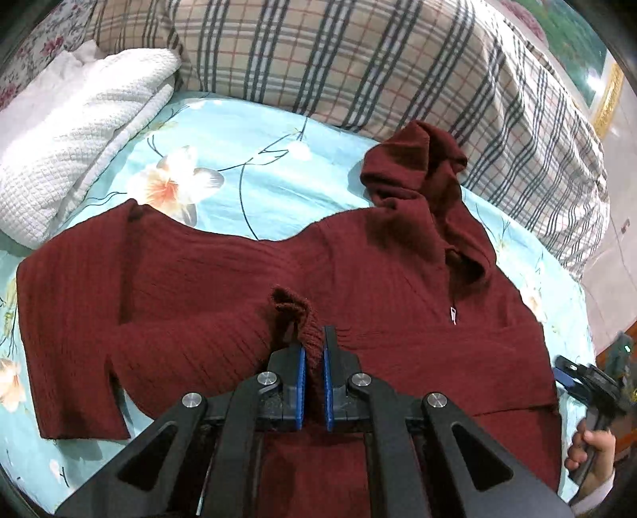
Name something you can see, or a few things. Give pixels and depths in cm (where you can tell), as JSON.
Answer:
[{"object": "dark red knitted sweater", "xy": [247, 279], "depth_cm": 16.6}, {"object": "short zip", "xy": [452, 312], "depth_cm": 25.2}, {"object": "folded white textured blanket", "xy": [79, 131]}, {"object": "hood", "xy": [417, 167], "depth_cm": 27.4}, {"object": "light blue floral sheet", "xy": [255, 147], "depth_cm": 28.3}, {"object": "plaid quilt", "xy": [358, 59], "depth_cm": 24.5}]

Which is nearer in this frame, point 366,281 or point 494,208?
point 366,281

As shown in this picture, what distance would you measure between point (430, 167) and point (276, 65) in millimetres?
259

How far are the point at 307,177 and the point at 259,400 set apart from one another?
0.271 meters

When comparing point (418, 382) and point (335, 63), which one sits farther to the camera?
point (335, 63)

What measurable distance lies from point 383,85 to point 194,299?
13.99 inches

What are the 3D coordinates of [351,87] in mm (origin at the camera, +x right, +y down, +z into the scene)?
(53, -257, 280)

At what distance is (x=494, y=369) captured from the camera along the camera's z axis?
0.222 m

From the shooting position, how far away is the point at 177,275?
6.01 inches

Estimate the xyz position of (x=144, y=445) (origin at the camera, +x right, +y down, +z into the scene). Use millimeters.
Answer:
(-47, 49, 42)

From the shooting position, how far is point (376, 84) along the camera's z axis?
0.891 ft

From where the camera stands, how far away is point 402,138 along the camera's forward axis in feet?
0.881

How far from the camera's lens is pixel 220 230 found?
0.223 metres

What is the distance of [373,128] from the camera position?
0.327 meters

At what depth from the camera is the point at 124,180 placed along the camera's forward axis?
204 millimetres

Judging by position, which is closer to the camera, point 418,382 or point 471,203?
point 418,382

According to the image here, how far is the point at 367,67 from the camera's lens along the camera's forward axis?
25.3 centimetres
